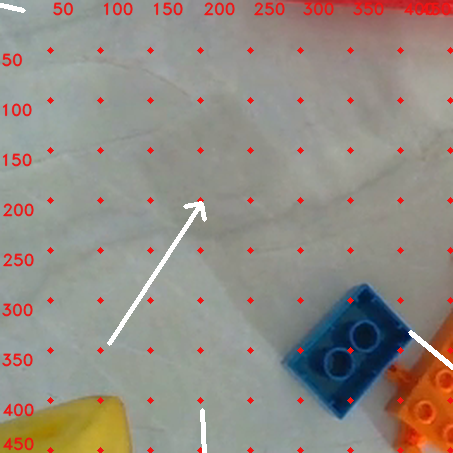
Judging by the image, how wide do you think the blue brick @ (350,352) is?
Maybe 4.8 cm.
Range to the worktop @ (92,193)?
29.5 cm, roughly.
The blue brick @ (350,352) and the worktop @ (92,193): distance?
~13.1 cm
